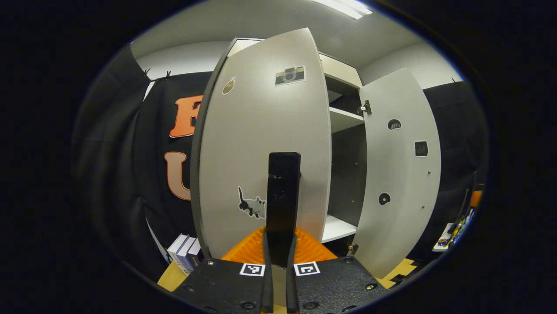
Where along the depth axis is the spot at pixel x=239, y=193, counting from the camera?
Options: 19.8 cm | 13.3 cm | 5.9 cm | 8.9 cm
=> 19.8 cm
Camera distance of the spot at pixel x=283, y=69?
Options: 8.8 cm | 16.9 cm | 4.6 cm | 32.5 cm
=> 16.9 cm
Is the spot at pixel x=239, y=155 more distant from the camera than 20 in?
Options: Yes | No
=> No
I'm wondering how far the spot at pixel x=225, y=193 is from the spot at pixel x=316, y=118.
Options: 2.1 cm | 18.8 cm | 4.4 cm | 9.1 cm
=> 18.8 cm
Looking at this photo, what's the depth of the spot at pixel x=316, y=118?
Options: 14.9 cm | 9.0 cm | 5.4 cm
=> 14.9 cm
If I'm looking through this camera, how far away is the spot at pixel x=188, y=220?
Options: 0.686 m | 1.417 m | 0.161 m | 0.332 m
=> 0.686 m
